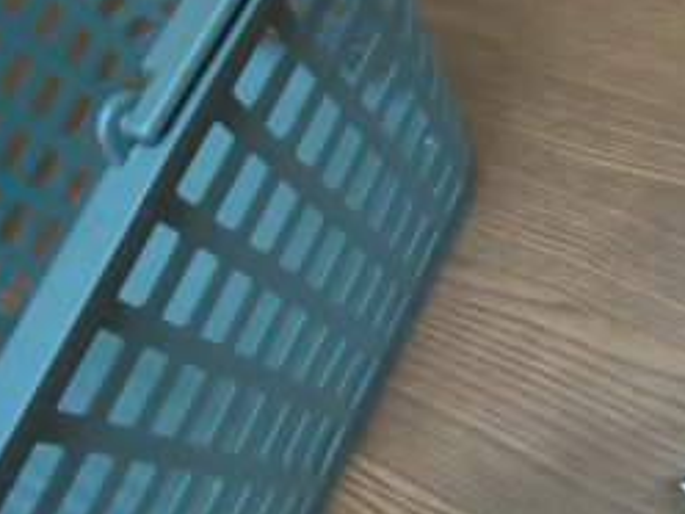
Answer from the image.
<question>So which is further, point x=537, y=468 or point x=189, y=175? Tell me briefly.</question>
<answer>Point x=537, y=468 is further.</answer>
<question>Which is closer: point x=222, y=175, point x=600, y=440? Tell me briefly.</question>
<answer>Point x=222, y=175 is closer.</answer>
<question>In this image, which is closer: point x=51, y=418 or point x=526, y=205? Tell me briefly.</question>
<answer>Point x=51, y=418 is the nearer one.</answer>
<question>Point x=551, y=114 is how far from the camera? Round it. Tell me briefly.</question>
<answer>Its depth is about 52 cm.</answer>
